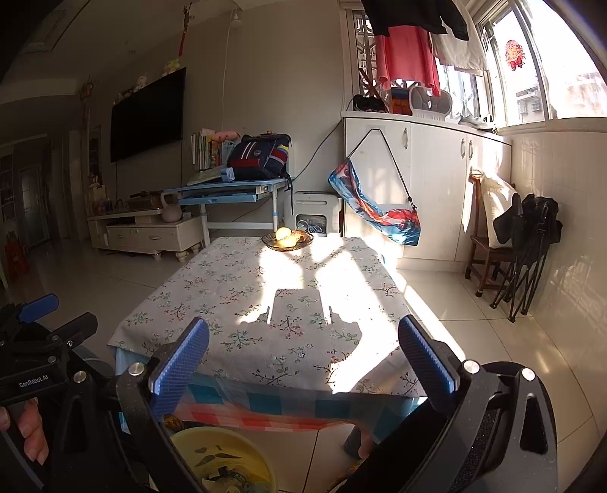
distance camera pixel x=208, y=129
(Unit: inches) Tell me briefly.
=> Close to 59.0 inches.
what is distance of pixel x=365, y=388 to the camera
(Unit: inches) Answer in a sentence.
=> I'd estimate 10.5 inches.
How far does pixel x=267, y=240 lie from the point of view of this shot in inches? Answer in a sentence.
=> It's about 27.3 inches away.
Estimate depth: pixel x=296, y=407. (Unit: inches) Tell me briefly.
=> 12.5 inches from the camera.
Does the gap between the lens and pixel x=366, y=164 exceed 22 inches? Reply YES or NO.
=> YES.
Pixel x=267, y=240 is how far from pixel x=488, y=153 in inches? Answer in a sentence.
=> It comes to 58.4 inches.
